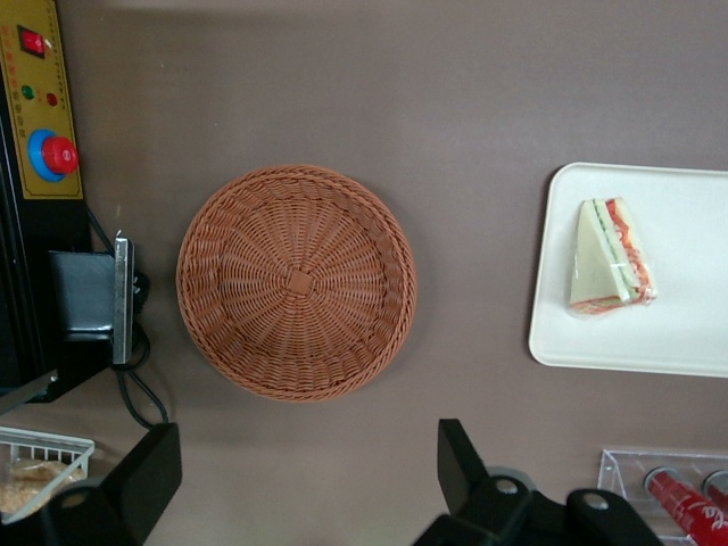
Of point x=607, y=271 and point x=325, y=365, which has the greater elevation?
point x=607, y=271

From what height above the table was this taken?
576 mm

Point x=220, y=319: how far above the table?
25 mm

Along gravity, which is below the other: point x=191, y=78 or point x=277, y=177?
point x=191, y=78

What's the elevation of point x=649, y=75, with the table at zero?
0 mm

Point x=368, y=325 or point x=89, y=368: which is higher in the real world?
point x=89, y=368

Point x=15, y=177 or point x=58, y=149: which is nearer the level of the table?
point x=58, y=149

